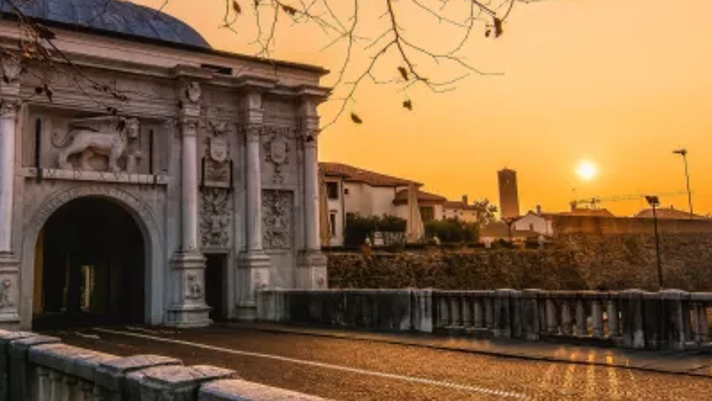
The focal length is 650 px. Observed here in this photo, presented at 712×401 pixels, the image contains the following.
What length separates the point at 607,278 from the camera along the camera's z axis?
150 ft

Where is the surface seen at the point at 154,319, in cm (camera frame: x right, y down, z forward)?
(-612, 361, 1968)

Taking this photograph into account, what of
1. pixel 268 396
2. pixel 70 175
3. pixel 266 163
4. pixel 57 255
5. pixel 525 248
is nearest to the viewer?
pixel 268 396

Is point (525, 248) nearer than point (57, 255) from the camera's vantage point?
No

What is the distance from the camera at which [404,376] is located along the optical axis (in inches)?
378

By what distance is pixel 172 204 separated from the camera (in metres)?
20.0

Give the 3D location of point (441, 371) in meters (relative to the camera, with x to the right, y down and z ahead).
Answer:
(1.24, 2.51, 10.00)

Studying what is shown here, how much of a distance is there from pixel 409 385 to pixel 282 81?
50.0ft

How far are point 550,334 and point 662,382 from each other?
13.4 feet

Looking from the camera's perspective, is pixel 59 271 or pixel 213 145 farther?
pixel 59 271

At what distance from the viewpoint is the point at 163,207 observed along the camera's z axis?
19.9 metres

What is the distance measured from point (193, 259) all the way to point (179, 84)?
541 cm

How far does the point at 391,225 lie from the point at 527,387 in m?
39.3

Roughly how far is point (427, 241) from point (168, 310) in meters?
28.0

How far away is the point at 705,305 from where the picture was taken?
10.7 meters

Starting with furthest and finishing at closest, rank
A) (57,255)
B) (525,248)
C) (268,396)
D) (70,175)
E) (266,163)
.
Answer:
(525,248) > (57,255) > (266,163) > (70,175) > (268,396)

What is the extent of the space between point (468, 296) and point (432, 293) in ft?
3.49

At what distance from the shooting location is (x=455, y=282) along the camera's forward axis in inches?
1474

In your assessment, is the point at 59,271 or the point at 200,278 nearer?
the point at 200,278

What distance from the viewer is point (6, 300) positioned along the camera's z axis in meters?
16.2

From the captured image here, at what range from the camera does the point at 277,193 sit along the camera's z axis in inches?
868

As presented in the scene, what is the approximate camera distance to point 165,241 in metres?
19.9

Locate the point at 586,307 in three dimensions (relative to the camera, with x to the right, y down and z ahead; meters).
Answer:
(4.12, 1.90, 12.32)
